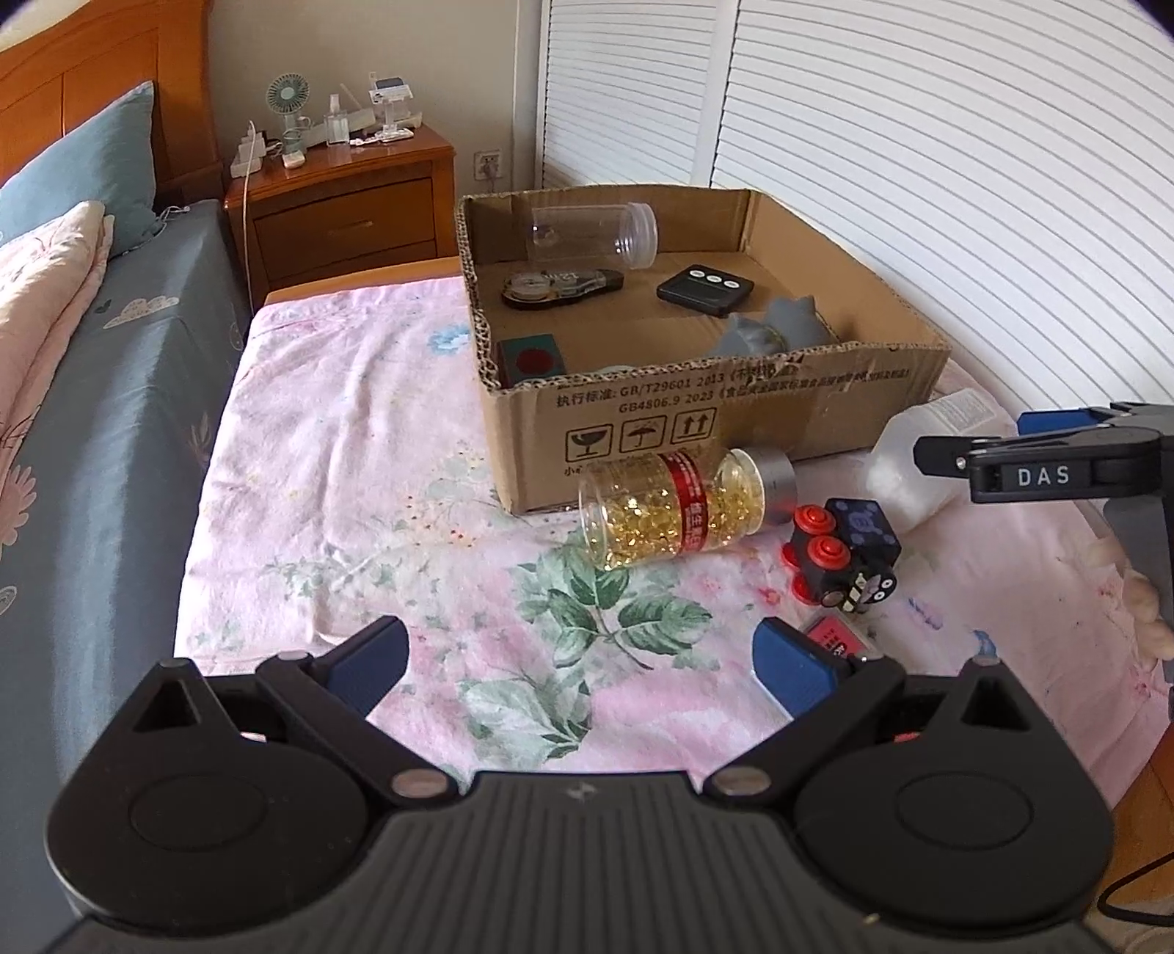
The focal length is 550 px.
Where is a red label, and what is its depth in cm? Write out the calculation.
Pixel: (687, 478)
Edges: (678, 451), (697, 551)
Apparent size = sqrt((697 - 678)^2 + (551 - 451)^2) = 102 px
Real size ≈ 4.2 cm
Depth = focal length * real size / apparent size = 550 * 4.2 / 102 = 22.6 cm
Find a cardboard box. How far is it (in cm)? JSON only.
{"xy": [813, 402], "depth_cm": 24.4}
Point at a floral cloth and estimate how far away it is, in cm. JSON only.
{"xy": [348, 505], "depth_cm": 25.4}
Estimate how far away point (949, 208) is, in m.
0.419
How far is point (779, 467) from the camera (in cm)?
22.9
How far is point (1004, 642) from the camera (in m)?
0.214
